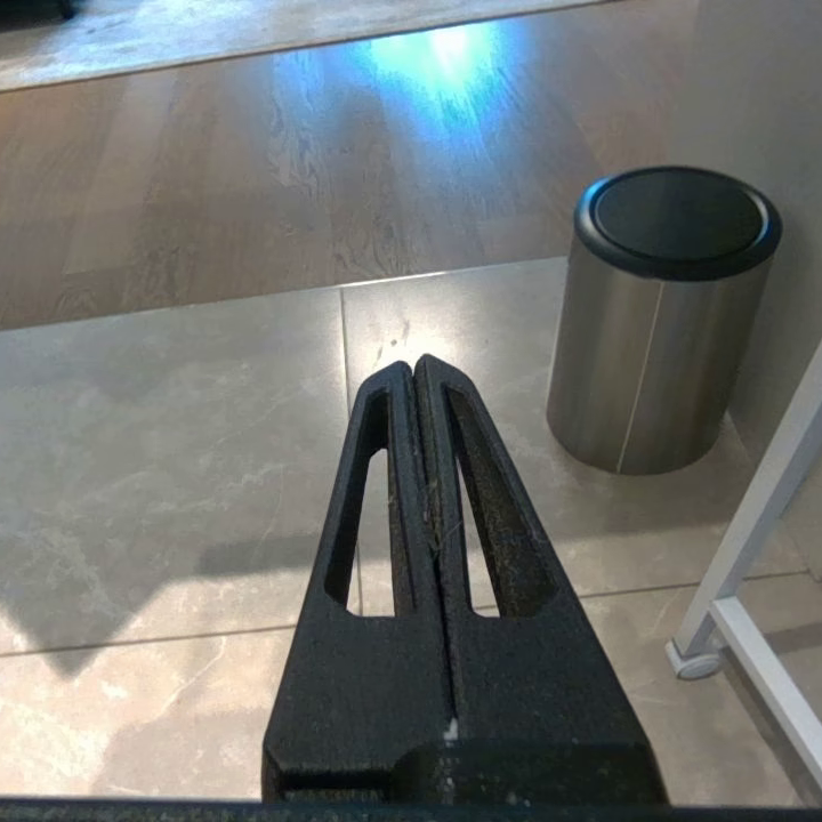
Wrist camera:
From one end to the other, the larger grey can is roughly 36.1 cm.
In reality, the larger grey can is 20.4 cm wide.
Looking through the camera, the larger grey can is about 73.9 cm away.
